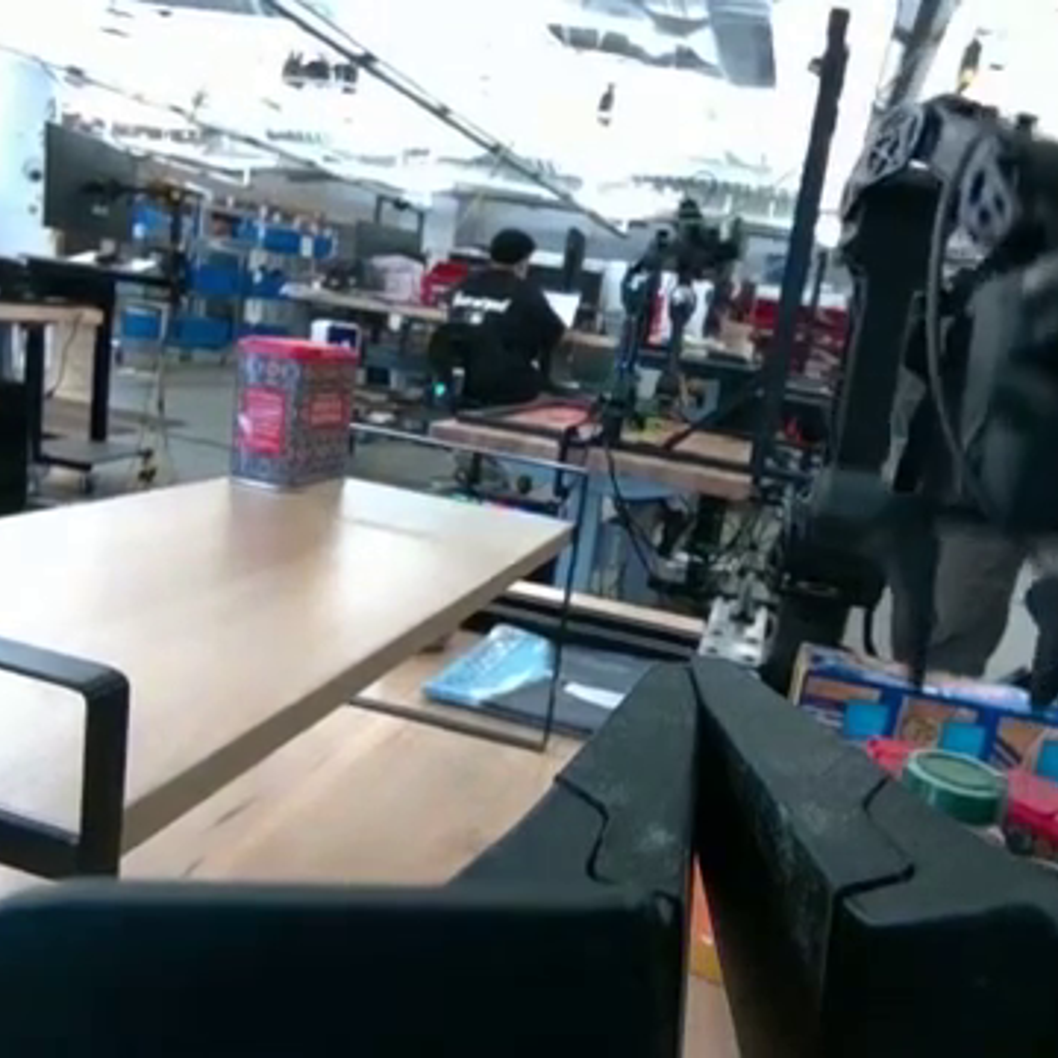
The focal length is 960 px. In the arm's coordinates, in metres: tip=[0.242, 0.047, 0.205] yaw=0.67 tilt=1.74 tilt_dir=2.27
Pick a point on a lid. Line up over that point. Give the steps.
Lid: pixel (953, 780)
Spot straight below the gripper: below the image
Offset right in the image: about 0.156 m
Offset up in the image: about 0.260 m
Image right, in the arm's axes = (cos(yaw), sin(yaw)) = (cos(0.67), sin(0.67)) = (0.784, 0.621)
Image up, in the arm's axes = (-sin(yaw), cos(yaw)) = (-0.621, 0.784)
Move = offset right * image right + offset up * image up = 0.156 * (0.784, 0.621) + 0.260 * (-0.621, 0.784) = (-0.039, 0.301) m
Target = tip + move = (0.242, 0.047) + (-0.039, 0.301) = (0.203, 0.348) m
Distance to move = sqrt((-0.039)^2 + 0.301^2) = 0.304 m
Lined up to begin with (within 0.02 m)? 0.304 >= 0.02, so no
